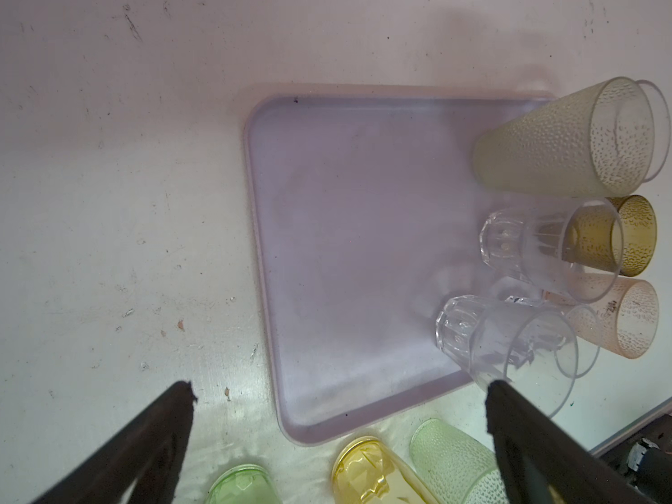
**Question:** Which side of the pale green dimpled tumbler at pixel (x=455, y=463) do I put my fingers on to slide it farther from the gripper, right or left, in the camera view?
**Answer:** Left

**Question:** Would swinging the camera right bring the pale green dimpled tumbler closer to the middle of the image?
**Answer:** Yes

